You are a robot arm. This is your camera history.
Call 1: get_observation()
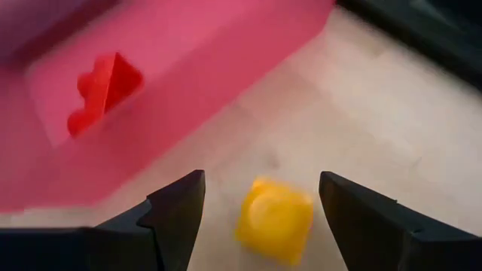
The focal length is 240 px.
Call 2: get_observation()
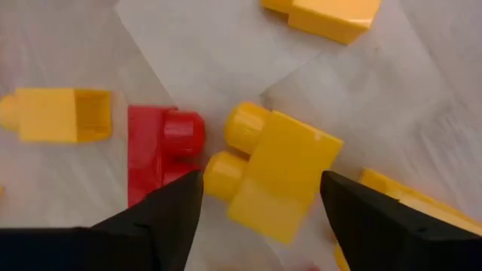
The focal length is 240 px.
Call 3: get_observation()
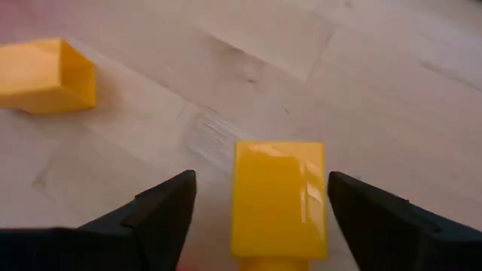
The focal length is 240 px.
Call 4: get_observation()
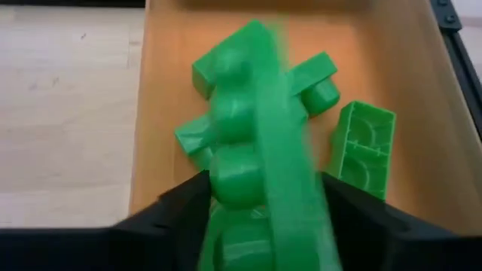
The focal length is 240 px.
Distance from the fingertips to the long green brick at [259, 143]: 0.7 in.
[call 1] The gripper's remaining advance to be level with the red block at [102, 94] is 2.7 in.
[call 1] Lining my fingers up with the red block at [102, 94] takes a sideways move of 4.2 in left.
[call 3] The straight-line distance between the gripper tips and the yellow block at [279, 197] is 1.0 in.
